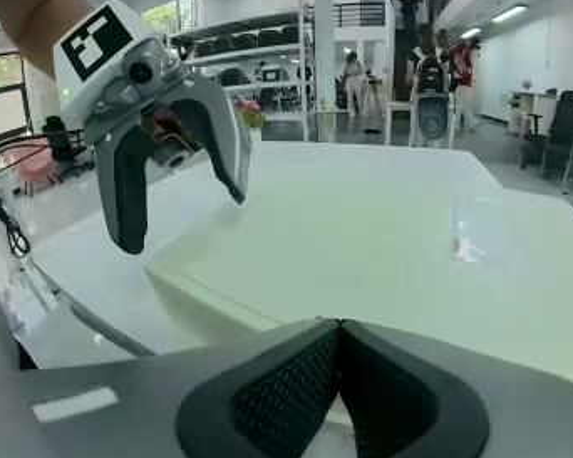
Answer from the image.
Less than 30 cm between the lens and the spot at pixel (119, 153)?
yes

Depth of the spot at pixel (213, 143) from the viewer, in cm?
It's roughly 17.1 cm from the lens.

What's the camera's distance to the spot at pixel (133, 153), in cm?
Close to 18.7 cm.

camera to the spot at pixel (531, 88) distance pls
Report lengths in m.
Depth: 2.626 m.

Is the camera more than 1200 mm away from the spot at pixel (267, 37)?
yes

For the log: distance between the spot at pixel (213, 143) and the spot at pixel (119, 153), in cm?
My estimate is 7.6 cm.

